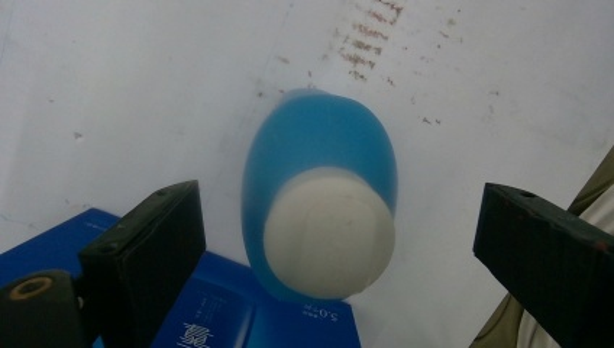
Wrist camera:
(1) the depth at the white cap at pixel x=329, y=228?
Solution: 2.9 inches
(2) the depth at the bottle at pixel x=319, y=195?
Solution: 2.9 inches
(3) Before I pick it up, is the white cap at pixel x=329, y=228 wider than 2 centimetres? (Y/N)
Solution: Y
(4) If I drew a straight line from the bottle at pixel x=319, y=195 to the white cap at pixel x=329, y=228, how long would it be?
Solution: 0.3 inches
